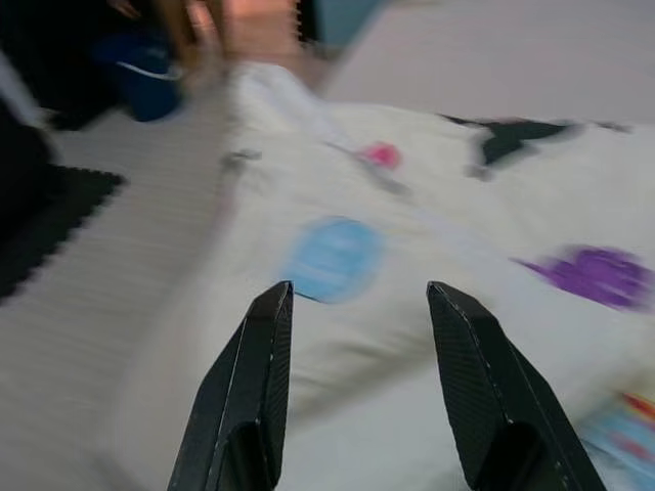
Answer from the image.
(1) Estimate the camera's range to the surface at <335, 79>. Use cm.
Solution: Somewhere near 88.3 cm.
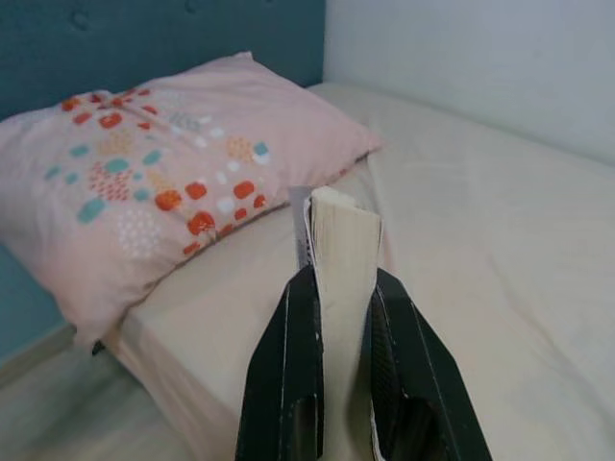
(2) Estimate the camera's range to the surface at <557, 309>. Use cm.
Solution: Somewhere near 54.6 cm.
